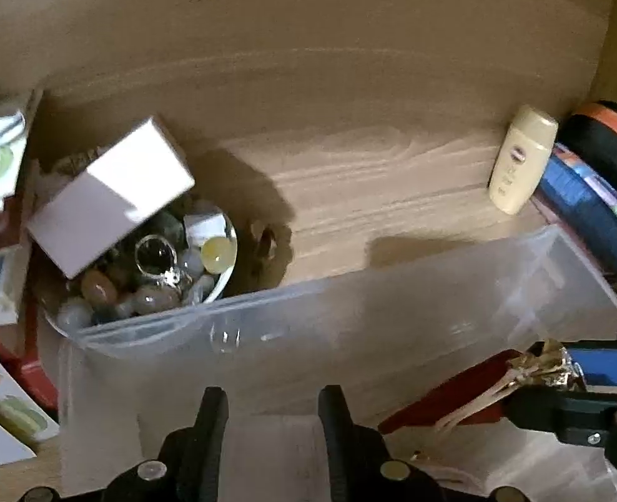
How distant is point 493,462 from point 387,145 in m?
0.23

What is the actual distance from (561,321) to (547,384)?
3.83 inches

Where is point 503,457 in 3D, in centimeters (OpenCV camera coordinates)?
(11.1, 10.8, 16.9)

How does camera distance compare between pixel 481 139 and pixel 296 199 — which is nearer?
pixel 296 199

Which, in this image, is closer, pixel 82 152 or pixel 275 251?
pixel 82 152

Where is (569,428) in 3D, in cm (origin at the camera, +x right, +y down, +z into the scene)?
(9.1, 5.6, 9.8)

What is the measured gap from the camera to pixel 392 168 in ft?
0.98

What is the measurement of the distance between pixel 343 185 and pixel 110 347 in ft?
0.68

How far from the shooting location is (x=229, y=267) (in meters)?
0.18

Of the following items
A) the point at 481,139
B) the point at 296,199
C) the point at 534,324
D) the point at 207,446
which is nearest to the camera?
the point at 207,446

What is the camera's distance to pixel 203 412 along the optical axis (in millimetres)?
96

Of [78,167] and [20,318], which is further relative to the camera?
[78,167]

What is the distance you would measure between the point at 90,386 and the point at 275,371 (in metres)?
0.10

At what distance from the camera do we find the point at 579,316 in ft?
0.59

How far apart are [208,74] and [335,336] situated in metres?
0.16

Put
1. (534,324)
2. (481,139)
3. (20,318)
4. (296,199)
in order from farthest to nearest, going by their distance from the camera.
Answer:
1. (481,139)
2. (296,199)
3. (534,324)
4. (20,318)

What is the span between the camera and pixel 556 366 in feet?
0.41

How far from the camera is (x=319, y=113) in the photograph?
240mm

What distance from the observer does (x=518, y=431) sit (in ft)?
0.59

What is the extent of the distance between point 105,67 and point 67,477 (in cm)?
18.7

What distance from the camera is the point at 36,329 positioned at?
0.14 meters

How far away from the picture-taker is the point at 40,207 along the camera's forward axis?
131 mm

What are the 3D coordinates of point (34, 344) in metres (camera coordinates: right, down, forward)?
(-0.121, 0.038, 0.135)
